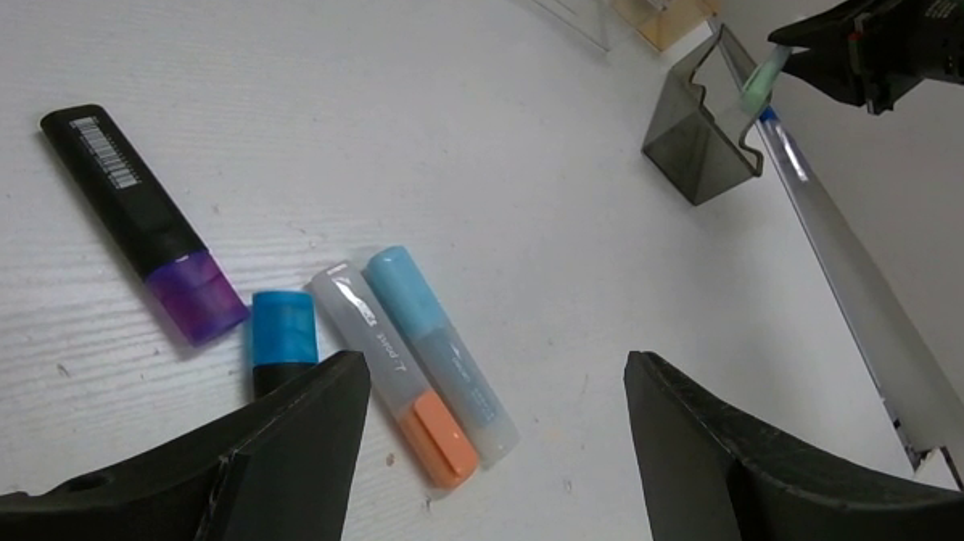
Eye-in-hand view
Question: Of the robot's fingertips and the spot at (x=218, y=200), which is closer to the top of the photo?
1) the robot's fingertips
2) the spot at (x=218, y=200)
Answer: 2) the spot at (x=218, y=200)

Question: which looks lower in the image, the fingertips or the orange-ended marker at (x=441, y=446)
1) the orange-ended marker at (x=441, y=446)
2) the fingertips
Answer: 1) the orange-ended marker at (x=441, y=446)

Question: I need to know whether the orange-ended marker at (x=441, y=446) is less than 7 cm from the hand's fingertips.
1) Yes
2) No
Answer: 2) No

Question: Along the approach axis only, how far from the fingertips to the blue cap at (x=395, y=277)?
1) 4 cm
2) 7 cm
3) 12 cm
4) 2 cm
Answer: 3) 12 cm

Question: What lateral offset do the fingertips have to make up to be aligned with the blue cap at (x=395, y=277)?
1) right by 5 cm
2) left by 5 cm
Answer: 2) left by 5 cm

